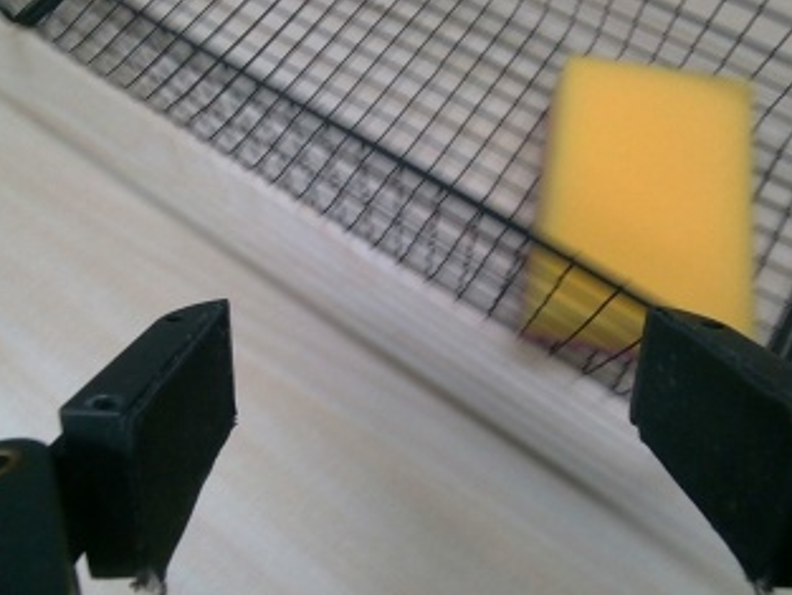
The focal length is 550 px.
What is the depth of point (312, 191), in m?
0.231
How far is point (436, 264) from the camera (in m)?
0.218
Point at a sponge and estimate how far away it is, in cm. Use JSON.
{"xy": [646, 216], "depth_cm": 19.2}
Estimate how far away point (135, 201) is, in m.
0.234
